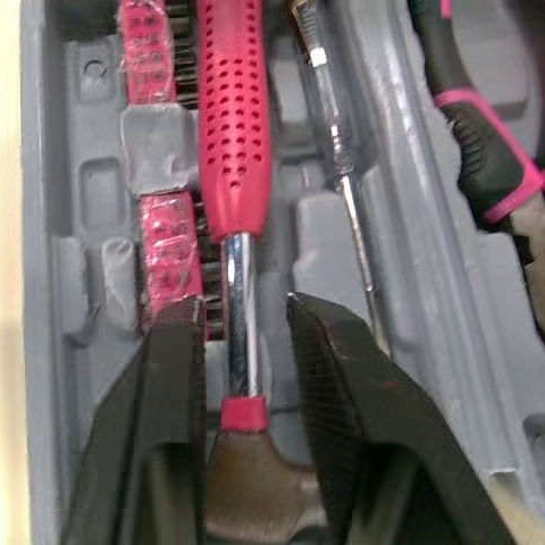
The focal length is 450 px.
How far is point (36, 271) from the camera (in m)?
0.135
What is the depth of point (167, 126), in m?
0.144
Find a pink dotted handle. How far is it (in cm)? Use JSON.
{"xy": [235, 153], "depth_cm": 12.8}
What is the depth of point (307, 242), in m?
0.135
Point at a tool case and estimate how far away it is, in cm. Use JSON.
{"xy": [462, 334], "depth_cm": 12.2}
